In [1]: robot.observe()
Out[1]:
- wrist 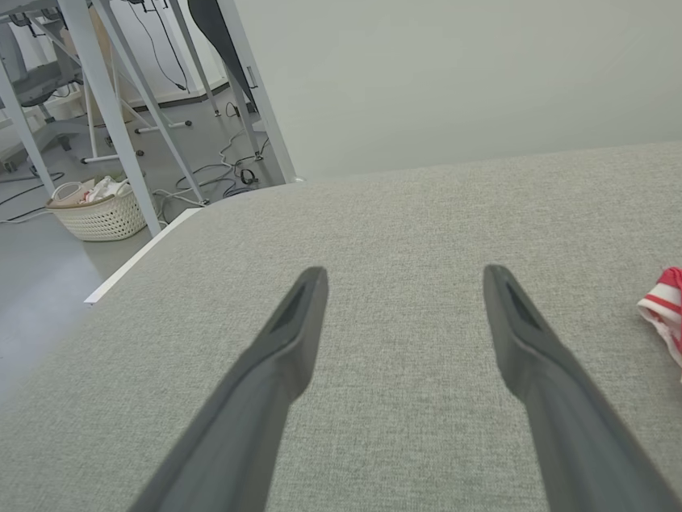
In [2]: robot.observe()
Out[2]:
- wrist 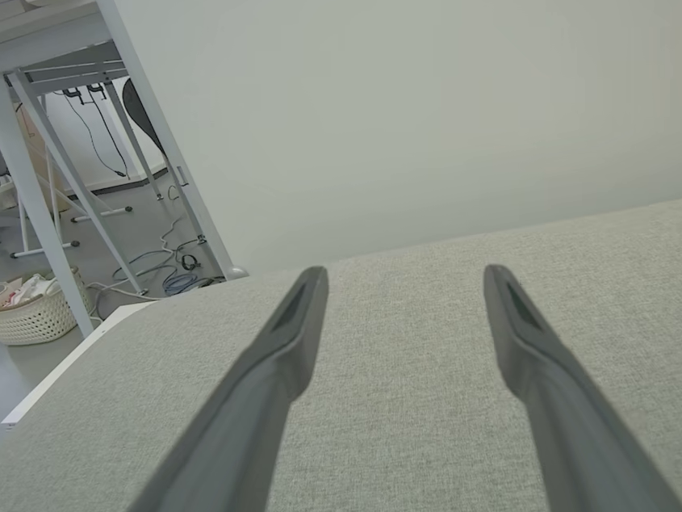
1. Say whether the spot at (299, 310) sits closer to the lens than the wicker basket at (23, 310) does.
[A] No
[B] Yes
[B]
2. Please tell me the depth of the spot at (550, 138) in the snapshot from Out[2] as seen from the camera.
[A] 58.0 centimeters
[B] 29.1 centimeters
[A]
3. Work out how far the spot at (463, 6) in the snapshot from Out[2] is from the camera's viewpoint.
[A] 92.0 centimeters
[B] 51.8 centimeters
[B]
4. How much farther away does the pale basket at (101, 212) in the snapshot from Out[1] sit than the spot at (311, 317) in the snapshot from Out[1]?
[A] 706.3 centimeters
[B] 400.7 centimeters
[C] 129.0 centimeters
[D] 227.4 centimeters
[C]
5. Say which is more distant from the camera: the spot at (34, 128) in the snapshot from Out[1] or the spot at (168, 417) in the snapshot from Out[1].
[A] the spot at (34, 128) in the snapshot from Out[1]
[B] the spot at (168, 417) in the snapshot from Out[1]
[A]
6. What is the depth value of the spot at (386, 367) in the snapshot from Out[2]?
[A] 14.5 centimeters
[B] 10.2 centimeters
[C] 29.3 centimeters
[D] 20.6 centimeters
[C]
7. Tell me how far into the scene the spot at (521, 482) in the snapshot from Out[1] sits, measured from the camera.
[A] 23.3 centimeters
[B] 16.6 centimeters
[B]
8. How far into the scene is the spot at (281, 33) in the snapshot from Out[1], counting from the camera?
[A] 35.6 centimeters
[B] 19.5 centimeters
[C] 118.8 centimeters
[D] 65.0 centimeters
[D]
